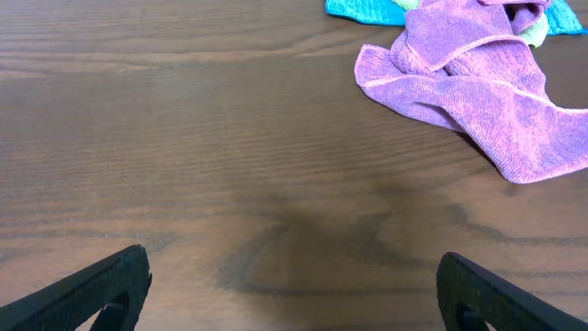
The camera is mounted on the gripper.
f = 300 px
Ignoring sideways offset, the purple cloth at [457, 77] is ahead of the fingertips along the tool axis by 17.9 centimetres.
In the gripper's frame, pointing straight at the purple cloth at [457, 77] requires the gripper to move up.
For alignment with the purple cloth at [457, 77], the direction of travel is right.
